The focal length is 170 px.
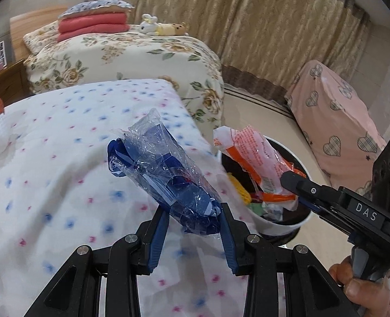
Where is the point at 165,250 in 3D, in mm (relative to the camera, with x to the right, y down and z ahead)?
(-25, 78, 126)

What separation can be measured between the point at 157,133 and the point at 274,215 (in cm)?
30.3

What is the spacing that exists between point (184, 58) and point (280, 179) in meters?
0.789

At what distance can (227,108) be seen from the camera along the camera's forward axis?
1.414m

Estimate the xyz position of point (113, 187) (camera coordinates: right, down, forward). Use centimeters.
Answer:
(-8.3, 2.9, 15.5)

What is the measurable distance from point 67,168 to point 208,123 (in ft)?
2.522

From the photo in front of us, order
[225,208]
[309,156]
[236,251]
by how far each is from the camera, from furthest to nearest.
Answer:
[309,156] → [225,208] → [236,251]

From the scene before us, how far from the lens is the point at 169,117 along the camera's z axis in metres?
0.254

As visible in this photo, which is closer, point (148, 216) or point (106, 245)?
point (106, 245)

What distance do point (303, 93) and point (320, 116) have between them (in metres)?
0.409

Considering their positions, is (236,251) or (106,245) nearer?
(236,251)

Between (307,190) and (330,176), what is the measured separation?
1.466 meters

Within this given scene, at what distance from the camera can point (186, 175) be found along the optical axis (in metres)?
0.104

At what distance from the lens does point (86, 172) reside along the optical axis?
158 mm

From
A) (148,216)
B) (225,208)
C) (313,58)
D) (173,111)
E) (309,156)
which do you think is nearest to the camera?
(225,208)

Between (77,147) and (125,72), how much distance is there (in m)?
0.739

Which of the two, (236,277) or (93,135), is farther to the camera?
(93,135)

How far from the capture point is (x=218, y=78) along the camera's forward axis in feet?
2.677

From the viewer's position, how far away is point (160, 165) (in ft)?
0.326

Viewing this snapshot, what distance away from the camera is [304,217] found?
0.691ft

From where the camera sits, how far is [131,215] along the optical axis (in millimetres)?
142

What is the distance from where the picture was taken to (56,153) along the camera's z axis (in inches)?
6.35

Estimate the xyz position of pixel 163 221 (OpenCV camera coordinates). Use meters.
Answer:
(-0.019, 0.038, 0.096)
